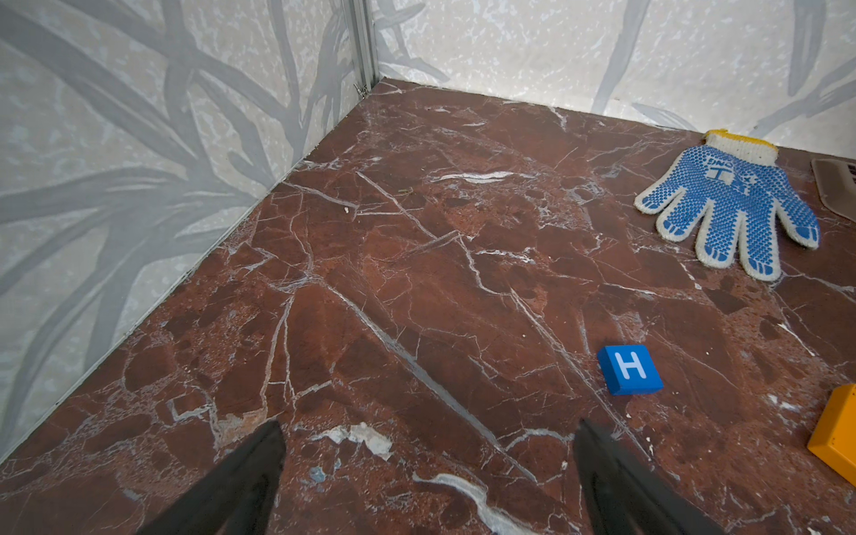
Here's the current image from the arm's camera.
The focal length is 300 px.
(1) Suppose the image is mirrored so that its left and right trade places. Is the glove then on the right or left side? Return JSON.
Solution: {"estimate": "left"}
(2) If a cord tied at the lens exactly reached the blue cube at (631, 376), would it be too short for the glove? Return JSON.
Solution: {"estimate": "yes"}
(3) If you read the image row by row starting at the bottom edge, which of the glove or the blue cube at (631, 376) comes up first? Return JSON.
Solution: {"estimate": "the blue cube"}
